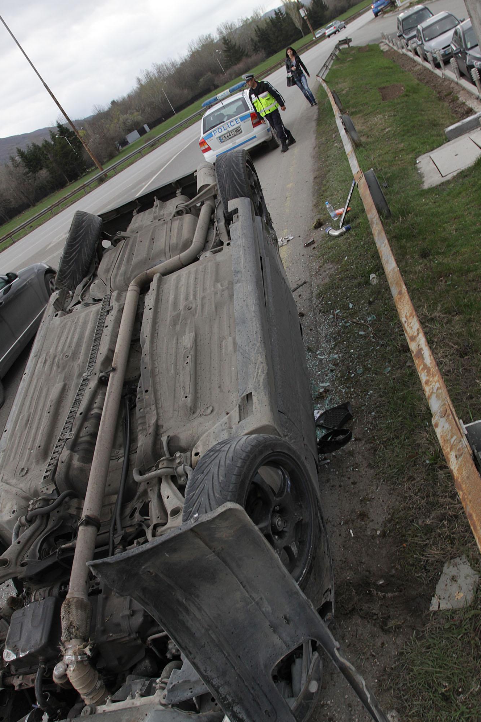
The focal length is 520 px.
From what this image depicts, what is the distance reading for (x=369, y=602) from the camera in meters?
2.74

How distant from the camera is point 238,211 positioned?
4278 mm

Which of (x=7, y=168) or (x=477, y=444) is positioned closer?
(x=477, y=444)

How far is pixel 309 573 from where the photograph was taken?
2.34 m

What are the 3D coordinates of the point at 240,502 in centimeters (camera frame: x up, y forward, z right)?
(-57, 209, 0)

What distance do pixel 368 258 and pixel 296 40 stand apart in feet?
201

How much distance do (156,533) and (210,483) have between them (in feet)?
2.15

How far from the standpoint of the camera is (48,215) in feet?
82.4

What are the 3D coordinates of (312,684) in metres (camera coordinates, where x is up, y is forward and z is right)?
(-1.22, 1.97, 0.27)

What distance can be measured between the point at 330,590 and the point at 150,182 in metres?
16.6

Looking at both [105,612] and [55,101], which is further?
[55,101]

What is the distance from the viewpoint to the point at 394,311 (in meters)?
4.79

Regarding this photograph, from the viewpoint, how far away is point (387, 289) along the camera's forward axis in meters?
5.13

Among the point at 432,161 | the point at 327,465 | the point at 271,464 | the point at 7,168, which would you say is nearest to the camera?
the point at 271,464

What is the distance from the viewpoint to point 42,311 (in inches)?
315

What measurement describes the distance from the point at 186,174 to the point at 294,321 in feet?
10.1

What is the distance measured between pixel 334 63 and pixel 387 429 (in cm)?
2094

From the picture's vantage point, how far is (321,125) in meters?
12.4

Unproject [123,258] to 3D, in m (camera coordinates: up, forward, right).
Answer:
(1.02, 5.16, -1.16)

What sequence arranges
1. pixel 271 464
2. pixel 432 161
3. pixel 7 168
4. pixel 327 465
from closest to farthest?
pixel 271 464, pixel 327 465, pixel 432 161, pixel 7 168

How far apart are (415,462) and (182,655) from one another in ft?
6.54

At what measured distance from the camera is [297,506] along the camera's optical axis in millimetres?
2488

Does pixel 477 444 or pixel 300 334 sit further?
pixel 300 334
